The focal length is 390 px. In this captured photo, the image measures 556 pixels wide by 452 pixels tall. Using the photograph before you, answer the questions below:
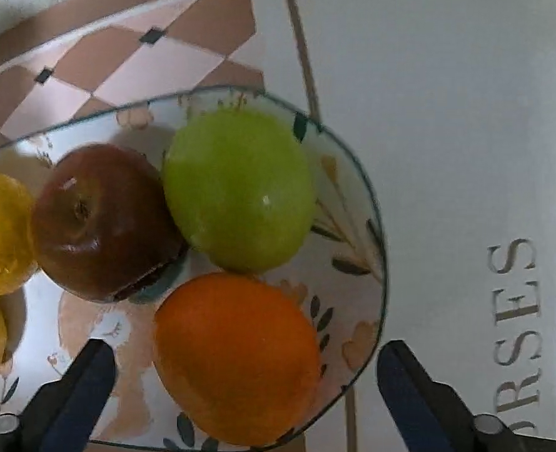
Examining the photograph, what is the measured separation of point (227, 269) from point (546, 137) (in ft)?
0.592

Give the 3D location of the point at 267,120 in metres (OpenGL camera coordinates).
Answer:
(-0.003, 0.037, -0.132)

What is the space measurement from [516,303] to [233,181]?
14.7 cm

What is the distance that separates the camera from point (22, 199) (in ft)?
0.508

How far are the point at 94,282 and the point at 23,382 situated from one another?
0.114 meters

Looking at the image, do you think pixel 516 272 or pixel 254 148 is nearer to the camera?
pixel 254 148

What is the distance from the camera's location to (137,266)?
0.451ft

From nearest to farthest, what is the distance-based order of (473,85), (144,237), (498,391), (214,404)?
1. (214,404)
2. (144,237)
3. (498,391)
4. (473,85)

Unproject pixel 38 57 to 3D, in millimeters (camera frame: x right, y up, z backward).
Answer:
(-166, 122, -216)

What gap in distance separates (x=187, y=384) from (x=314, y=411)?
5.7 cm

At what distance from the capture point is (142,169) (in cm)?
13.9

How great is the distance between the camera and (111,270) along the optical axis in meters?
0.131

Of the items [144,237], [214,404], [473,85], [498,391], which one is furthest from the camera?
[473,85]

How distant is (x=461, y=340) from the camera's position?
16.4 centimetres

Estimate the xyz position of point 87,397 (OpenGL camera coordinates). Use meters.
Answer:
(-0.049, -0.044, -0.084)

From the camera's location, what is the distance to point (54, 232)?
4.96 inches

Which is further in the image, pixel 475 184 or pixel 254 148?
pixel 475 184

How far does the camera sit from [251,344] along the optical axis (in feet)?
0.365

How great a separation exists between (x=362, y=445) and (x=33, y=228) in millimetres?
177

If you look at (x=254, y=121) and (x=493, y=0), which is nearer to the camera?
(x=254, y=121)

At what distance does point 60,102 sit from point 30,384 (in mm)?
174

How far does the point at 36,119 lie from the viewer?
209 mm

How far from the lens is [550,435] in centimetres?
14.9
